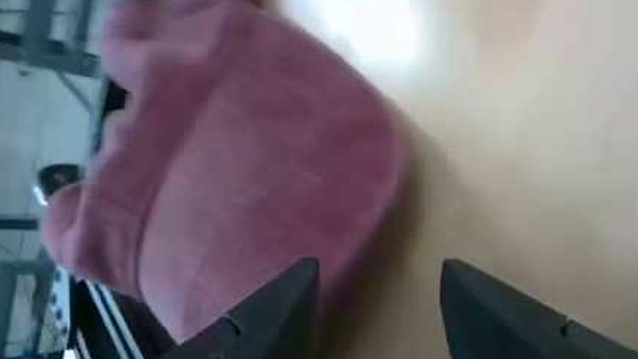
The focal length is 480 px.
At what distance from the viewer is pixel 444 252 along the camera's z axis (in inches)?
5.36

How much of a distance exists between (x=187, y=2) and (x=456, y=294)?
18.4 cm

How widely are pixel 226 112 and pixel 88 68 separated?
2918mm

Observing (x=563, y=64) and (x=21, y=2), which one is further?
(x=21, y=2)

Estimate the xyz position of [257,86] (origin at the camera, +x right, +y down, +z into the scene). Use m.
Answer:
(-0.022, -0.034, 0.177)

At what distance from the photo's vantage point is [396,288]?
0.486 feet

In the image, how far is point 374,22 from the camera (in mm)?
164

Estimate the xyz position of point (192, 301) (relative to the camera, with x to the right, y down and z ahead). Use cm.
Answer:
(-4.4, 4.3, 16.6)

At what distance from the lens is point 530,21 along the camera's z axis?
0.121 m

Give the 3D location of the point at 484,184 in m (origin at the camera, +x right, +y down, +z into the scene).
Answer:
(0.044, 0.001, 0.128)

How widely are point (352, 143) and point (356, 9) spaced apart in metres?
0.051

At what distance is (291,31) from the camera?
18.3 centimetres

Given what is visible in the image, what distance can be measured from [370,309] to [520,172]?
0.218 feet

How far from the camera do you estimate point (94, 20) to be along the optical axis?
107.09 inches

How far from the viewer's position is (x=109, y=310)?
0.296 meters

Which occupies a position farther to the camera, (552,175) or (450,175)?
(450,175)

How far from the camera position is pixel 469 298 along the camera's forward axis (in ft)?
0.282

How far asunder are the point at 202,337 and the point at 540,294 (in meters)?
0.084

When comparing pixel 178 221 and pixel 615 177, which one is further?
pixel 178 221

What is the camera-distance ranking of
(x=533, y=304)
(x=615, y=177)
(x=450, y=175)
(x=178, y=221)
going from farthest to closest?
(x=178, y=221) > (x=450, y=175) > (x=615, y=177) > (x=533, y=304)

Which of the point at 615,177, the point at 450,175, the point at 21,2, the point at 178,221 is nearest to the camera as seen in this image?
the point at 615,177

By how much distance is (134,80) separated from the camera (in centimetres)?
19.8
